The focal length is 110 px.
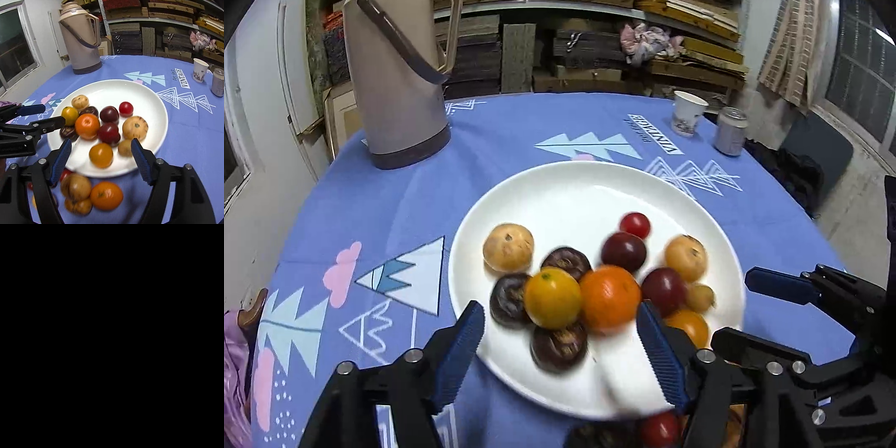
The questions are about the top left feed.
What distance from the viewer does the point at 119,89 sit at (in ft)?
0.970

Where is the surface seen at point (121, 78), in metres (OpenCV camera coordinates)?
(0.037, -0.123, 0.382)

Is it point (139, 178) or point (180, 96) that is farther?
point (180, 96)

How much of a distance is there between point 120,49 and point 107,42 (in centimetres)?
21.0

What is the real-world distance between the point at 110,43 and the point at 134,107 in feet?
4.196

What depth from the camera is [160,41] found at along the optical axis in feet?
4.018

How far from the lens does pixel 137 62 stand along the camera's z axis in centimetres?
48.5

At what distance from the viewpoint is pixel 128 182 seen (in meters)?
0.144

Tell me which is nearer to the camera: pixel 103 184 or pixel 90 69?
pixel 103 184

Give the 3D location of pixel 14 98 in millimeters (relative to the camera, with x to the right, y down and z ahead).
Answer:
(-1114, -162, 839)

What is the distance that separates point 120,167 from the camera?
0.145 meters

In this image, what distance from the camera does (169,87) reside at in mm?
311

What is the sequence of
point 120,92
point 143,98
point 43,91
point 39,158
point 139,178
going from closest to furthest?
1. point 139,178
2. point 39,158
3. point 143,98
4. point 120,92
5. point 43,91

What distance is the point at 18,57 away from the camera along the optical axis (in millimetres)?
818

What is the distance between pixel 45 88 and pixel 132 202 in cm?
53.9

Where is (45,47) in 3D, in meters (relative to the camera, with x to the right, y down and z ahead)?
(-0.861, -0.888, 1.040)

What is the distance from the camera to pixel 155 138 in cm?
17.1

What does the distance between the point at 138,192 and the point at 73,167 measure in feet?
0.362

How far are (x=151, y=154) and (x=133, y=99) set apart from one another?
19.4cm

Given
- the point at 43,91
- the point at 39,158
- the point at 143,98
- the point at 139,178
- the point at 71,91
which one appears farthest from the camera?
the point at 43,91

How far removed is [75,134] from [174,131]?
20.5 cm

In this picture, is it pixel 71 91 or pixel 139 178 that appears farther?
pixel 71 91

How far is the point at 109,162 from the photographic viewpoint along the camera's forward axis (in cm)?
15.0
